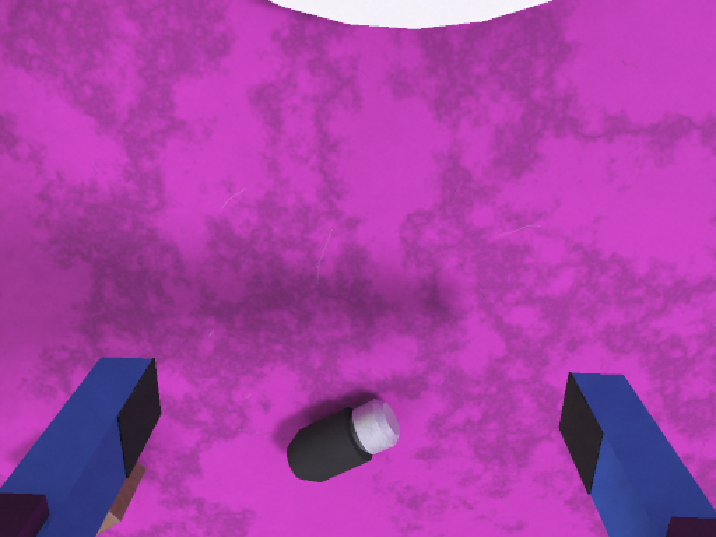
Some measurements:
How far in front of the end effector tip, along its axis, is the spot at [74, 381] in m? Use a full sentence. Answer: Depth-wise, along the approach, the spot at [74, 381] lies in front of the fingers by 0.064 metres.
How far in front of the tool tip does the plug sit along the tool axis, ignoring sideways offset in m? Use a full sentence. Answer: Depth-wise, along the approach, the plug lies in front of the fingers by 0.044 metres.
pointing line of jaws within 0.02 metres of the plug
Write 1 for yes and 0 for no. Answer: 0
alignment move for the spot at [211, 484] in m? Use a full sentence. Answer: For the TCP to aim directly at the spot at [211, 484], the required in-plane correction is 0.062 metres left and 0.089 metres down.
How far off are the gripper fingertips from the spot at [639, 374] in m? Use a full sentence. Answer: From the end effector fingertips to the spot at [639, 374] it is 0.123 metres.
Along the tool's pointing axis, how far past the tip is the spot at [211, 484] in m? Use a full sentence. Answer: Only counting the approach direction, the spot at [211, 484] is forward of the fingertip plane by 0.064 metres.
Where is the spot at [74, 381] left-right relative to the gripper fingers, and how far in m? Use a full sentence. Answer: With respect to the gripper tips, the lateral displacement of the spot at [74, 381] is 0.110 metres left.
